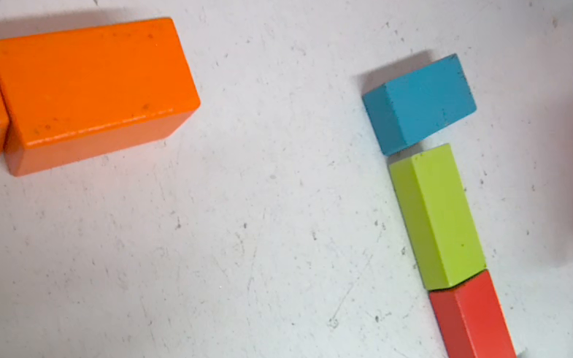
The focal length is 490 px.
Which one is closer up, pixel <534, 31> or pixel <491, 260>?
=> pixel <491, 260>
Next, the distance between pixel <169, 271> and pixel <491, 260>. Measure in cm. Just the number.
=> 18.5
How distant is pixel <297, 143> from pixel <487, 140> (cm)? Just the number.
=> 13.2
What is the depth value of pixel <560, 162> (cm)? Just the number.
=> 33.7
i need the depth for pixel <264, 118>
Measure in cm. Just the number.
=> 21.0
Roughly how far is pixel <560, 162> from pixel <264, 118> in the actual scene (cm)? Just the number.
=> 21.5
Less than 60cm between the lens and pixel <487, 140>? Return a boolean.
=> True
